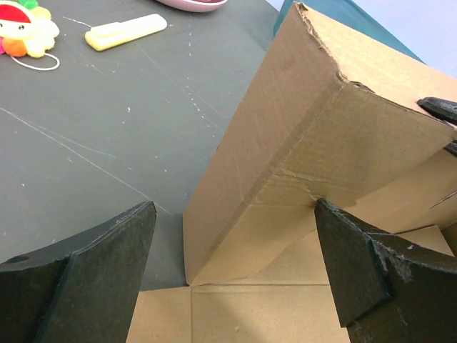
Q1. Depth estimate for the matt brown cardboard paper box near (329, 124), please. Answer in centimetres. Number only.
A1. 10.1

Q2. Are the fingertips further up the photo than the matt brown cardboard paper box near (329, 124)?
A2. no

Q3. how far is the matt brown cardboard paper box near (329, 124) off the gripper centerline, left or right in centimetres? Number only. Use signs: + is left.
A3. -3.5

